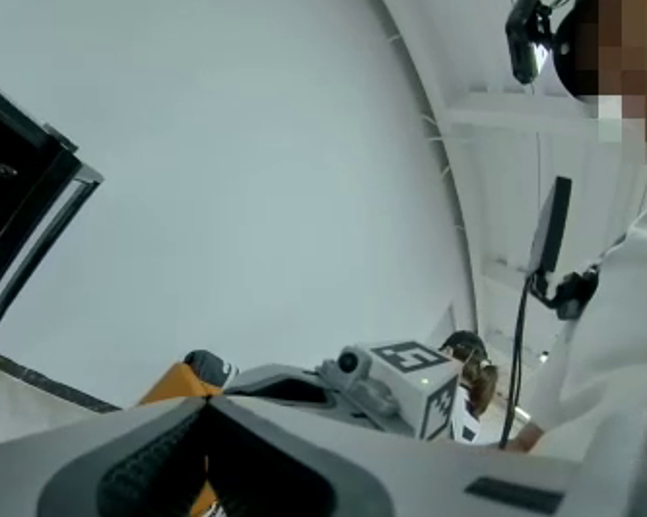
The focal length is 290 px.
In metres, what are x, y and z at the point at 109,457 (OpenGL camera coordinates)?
(-0.048, -0.052, -0.051)

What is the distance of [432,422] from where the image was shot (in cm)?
22.9

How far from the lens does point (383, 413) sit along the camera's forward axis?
22.2 cm

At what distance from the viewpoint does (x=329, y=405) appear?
0.766 ft

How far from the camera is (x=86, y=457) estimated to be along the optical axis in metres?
0.047

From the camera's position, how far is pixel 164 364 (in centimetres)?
114.3

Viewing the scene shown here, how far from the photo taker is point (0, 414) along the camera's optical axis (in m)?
0.564

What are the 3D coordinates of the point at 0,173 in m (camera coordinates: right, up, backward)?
(-0.513, 0.150, -0.277)

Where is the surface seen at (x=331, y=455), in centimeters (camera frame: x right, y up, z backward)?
(0.5, -5.0, -7.0)

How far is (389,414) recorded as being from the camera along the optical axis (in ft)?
0.730

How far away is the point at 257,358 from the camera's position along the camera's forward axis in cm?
145.7

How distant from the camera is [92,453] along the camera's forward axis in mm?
50

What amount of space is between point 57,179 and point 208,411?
46.3 centimetres
